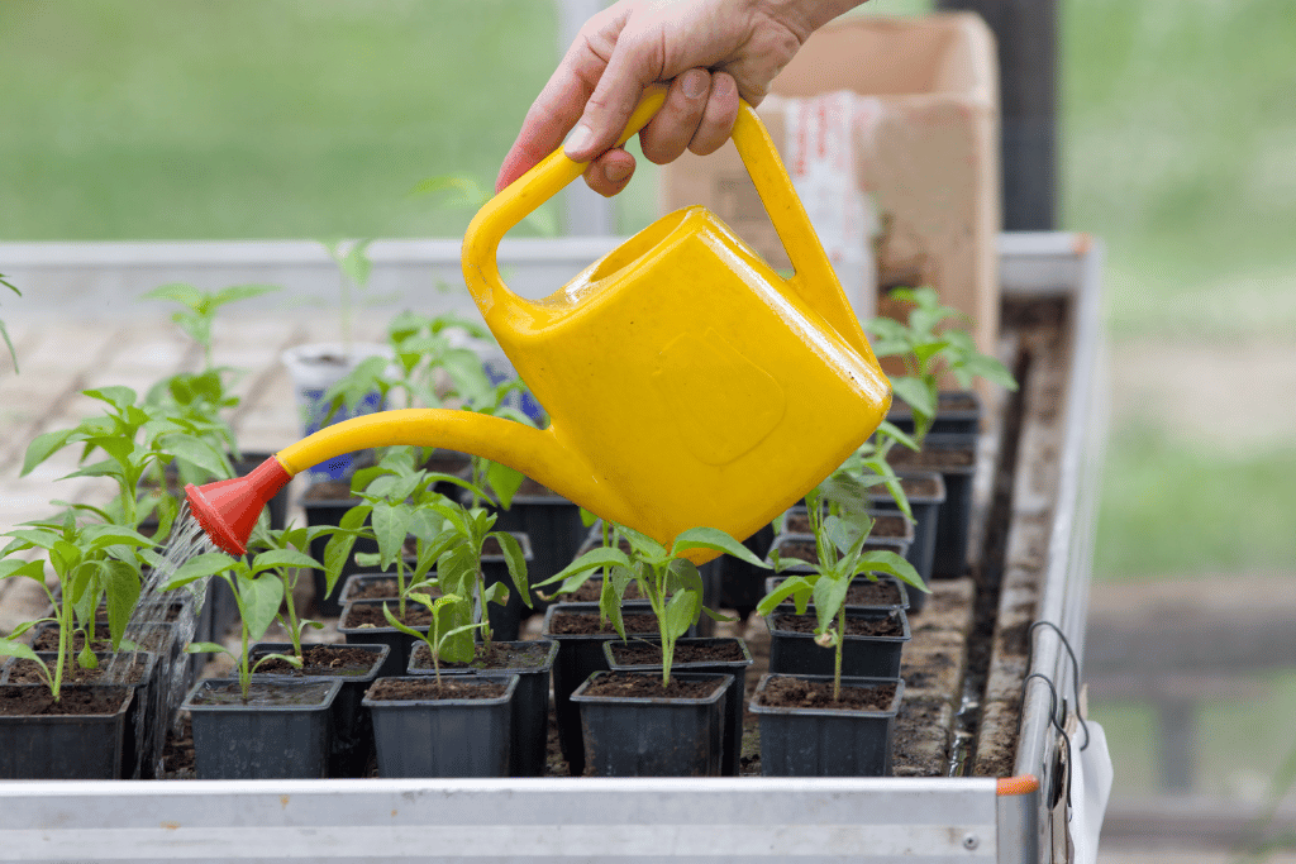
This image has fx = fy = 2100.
Operator: How wide must the gripper open to fit around the cardboard box at 894,156?
Robot: It's about 260 mm across.
Operator: Compute the real length of the watering can spout at 387,432.
Robot: It's about 212 mm long.
Operator: closer one? the black wire at 1072,666 / the cardboard box at 894,156
Robot: The black wire is closest.
Operator: Depth estimate for the watering can spout at 387,432, please.
Robot: 1143 mm or so.
Operator: What distance separates the yellow watering can at 644,371 from the camera?
Robot: Somewhere near 1131 mm.
Operator: Work out how far the red sprinkler nozzle at 236,504 is from the camera's viewpoint.
Robot: About 1119 mm.
